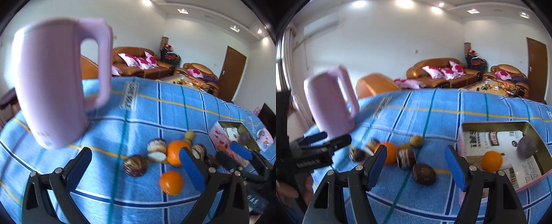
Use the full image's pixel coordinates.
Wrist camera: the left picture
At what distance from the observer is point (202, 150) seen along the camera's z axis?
0.161 m

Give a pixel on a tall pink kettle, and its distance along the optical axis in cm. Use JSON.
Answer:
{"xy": [52, 89], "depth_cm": 10.7}

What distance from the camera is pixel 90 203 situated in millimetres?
98

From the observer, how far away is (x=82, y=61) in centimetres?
79.0

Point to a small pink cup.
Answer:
[265, 139]

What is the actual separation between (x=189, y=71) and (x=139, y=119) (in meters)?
3.400

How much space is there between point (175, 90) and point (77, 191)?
1.125ft

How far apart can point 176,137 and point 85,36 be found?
0.839 feet

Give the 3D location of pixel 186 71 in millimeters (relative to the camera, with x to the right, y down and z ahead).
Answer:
(1635, -1468, 2811)

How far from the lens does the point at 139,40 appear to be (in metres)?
2.533

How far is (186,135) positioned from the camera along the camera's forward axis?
0.688 feet

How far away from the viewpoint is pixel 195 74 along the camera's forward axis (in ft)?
8.737

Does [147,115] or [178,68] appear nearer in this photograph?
[147,115]

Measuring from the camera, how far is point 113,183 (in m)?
0.129

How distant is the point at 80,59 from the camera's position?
0.445 ft

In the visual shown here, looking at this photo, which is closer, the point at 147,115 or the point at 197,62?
the point at 147,115

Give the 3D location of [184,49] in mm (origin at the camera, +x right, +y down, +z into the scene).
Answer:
(1907, -2636, 3120)

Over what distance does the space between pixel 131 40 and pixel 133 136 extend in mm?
3042
